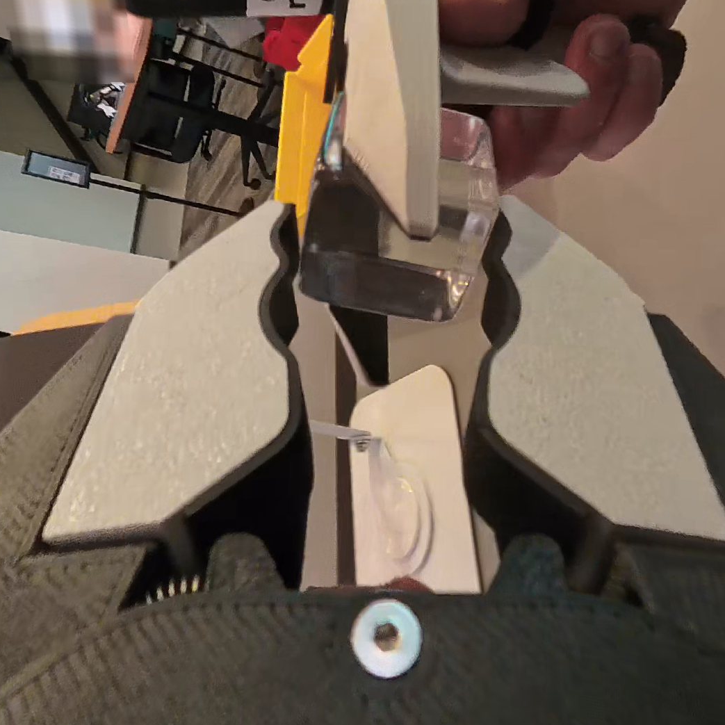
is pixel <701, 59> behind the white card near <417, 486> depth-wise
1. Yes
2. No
2

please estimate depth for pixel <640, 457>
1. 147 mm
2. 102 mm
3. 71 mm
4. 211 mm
3

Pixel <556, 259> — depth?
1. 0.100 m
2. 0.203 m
1

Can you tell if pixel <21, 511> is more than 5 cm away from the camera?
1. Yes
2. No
1

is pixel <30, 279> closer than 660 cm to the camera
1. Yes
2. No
1

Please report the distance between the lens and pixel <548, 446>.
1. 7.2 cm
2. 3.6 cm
1

